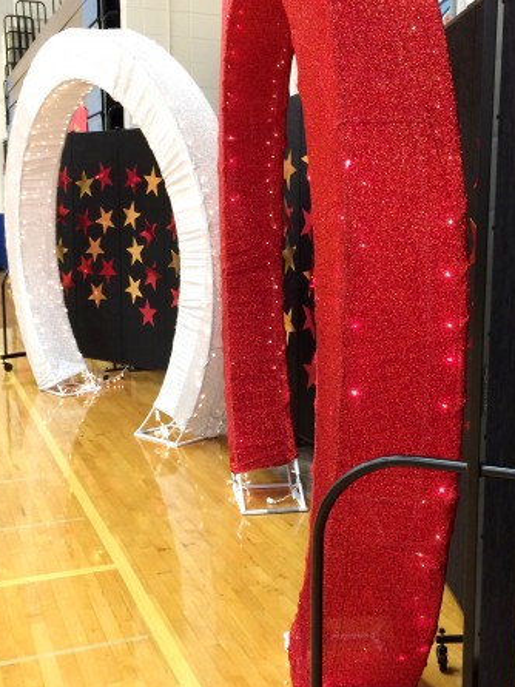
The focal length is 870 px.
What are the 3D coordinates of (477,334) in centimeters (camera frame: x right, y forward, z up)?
(39, 156, 2)

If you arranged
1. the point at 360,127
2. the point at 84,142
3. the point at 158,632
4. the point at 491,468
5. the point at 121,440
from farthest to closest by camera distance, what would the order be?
the point at 84,142 → the point at 121,440 → the point at 158,632 → the point at 360,127 → the point at 491,468

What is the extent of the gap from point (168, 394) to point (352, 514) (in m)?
2.78

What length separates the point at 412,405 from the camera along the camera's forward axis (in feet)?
6.55

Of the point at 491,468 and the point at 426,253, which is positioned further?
the point at 426,253

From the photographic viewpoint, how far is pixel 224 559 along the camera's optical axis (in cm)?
330

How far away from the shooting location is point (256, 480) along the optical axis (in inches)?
166

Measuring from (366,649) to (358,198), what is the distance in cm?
110

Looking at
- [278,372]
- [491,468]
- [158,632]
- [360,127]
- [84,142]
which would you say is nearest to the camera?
[491,468]

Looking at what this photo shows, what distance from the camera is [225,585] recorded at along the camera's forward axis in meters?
3.08

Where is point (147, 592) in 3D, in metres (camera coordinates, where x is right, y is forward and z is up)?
(-0.38, 3.05, -0.87)

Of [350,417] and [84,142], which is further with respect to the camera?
[84,142]

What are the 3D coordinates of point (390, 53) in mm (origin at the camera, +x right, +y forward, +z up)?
(294, 1909, 638)

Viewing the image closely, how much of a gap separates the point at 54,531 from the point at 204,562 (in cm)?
73

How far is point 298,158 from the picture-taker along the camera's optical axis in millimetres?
4333

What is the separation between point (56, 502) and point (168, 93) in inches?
84.6

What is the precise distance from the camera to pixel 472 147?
2.35 m

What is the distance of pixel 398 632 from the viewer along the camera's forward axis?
2115 millimetres

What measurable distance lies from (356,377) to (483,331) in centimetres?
49

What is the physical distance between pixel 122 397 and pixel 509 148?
459 cm

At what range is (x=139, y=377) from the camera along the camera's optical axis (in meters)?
6.55

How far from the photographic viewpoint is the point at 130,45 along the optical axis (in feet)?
15.7

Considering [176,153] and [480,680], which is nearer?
[480,680]
